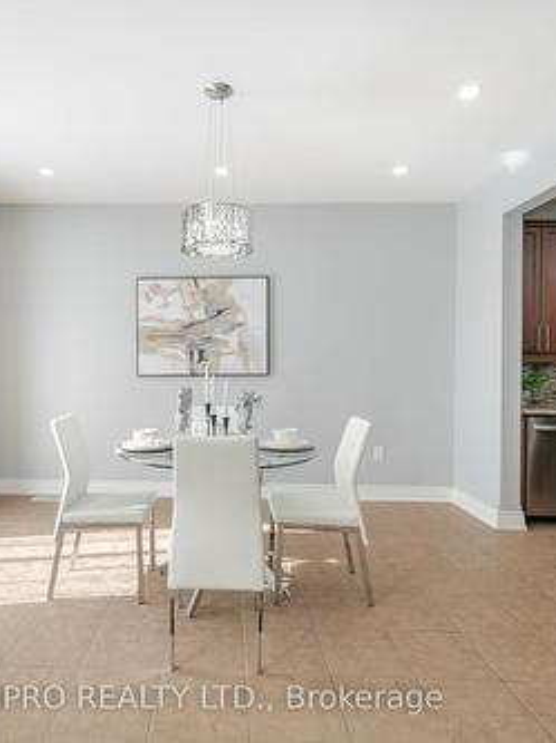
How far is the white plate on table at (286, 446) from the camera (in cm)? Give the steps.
Edge pixels: (258, 447), (315, 446)
Actual size: about 30.6 cm
Apparent size = sqrt((315 - 258)^2 + (447 - 446)^2) = 57 px
Focal length: about 540 px
Distance from the camera = focal length * actual size / apparent size = 540 * 30.6 / 57 = 289.9 cm
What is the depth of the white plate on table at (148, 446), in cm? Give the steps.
Edge pixels: (118, 448), (172, 445)
Actual size: about 29.0 cm
Apparent size = sqrt((172 - 118)^2 + (448 - 445)^2) = 54 px
Distance from the camera = focal length * actual size / apparent size = 540 * 29.0 / 54 = 290.0 cm
